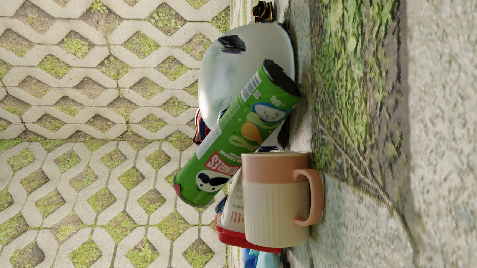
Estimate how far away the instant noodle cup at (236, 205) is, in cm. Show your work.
Edges: (238, 169), (280, 252)
True size across the line of sight ~ 14.9 cm
Apparent size = sqrt((280 - 238)**2 + (252 - 169)**2) = 93 px
Focal length ~ 340 px
Distance = focal length * true size / apparent size = 340 * 14.9 / 93 = 54.5 cm
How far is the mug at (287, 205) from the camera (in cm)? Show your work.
Edges: (282, 152), (282, 247)
True size across the line of sight ~ 11.3 cm
Apparent size = 247 - 152 = 95 px
Distance = focal length * true size / apparent size = 340 * 11.3 / 95 = 40.4 cm
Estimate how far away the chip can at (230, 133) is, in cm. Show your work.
Edges: (286, 75), (184, 201)
True size across the line of sight ~ 23.0 cm
Apparent size = sqrt((286 - 184)**2 + (201 - 75)**2) = 162 px
Distance = focal length * true size / apparent size = 340 * 23.0 / 162 = 48.3 cm
